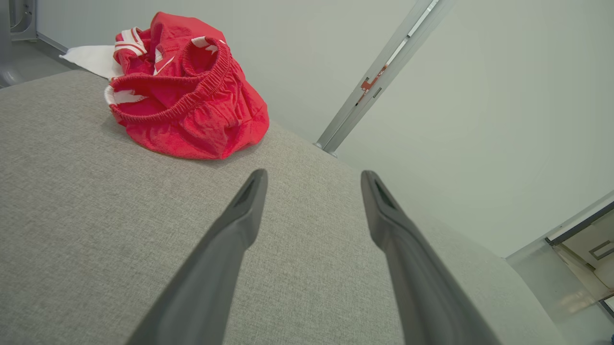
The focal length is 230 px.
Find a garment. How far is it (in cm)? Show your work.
Location: (188, 107)
Endpoints: (125, 126), (234, 59)
Span in pixels = √((234 - 125)² + (126 - 59)²) = 128 px
True span ≈ 13.8 cm
Distance = focal length · true span / span in pixels = 230 · 13.8 / 128 = 24.8 cm
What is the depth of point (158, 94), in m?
0.248
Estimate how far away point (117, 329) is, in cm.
14.1
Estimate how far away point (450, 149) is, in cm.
77.2
